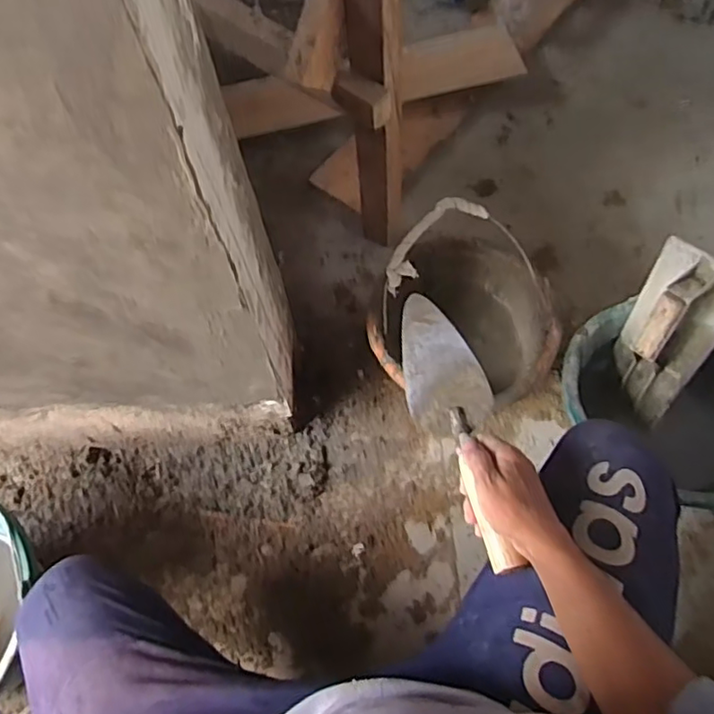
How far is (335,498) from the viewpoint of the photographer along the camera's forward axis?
90.2 cm

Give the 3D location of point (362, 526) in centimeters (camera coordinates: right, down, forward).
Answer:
(0.8, 23.9, 88.5)

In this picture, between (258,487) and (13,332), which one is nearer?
(13,332)

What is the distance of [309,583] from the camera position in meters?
0.85

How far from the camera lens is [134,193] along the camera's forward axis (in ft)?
1.43

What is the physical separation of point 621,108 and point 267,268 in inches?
32.50

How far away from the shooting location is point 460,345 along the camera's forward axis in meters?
0.70

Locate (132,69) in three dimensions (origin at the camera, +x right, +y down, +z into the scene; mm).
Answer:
(-125, -159, 347)

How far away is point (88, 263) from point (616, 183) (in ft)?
3.07

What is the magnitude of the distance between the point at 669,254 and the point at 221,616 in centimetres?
73.7

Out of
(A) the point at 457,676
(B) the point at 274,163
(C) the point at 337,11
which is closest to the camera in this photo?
(A) the point at 457,676

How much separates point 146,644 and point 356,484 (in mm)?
384

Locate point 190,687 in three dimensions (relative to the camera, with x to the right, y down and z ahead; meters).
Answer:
(-0.151, 0.300, 0.568)

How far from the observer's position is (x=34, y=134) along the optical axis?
1.265ft

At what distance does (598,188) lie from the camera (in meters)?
1.11

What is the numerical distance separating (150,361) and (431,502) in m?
0.45

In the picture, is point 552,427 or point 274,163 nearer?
point 552,427

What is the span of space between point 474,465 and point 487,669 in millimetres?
177

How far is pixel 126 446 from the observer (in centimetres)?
92.5

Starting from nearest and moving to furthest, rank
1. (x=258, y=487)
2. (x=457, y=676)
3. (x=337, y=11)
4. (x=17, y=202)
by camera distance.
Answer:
(x=17, y=202) < (x=457, y=676) < (x=337, y=11) < (x=258, y=487)

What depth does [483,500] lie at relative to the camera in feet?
1.87

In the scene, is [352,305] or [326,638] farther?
[352,305]

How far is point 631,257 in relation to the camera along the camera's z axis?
104.0cm
